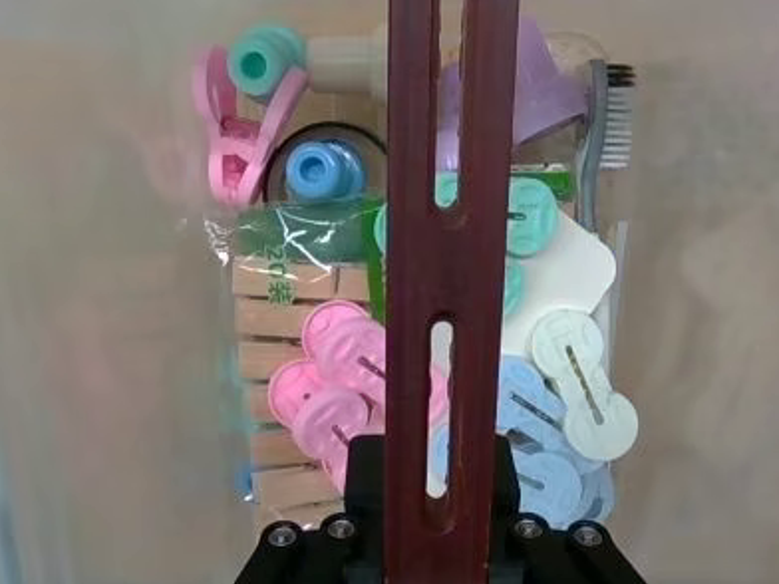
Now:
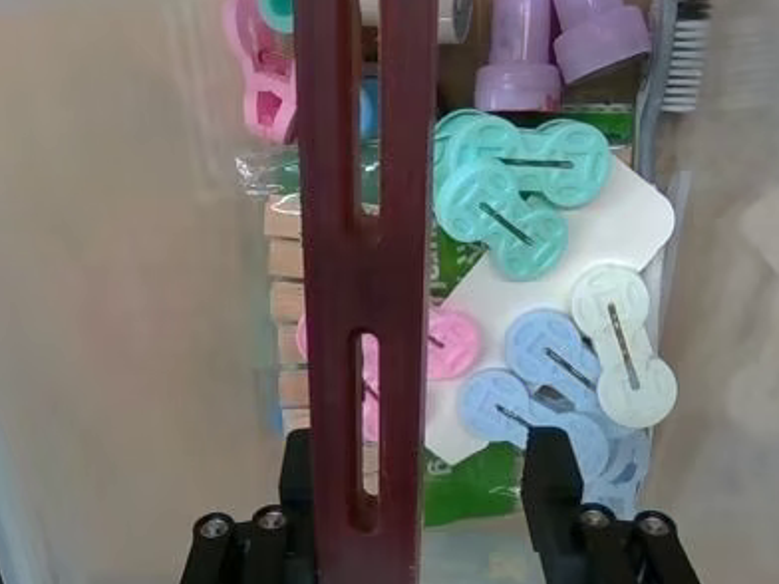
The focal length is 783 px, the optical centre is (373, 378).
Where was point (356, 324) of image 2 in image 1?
moved
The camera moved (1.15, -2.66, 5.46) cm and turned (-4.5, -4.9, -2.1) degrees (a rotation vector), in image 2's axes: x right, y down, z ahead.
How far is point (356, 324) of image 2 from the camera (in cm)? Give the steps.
In image 1: it moved, so can't triangulate
Depth ≈ 12.3 cm
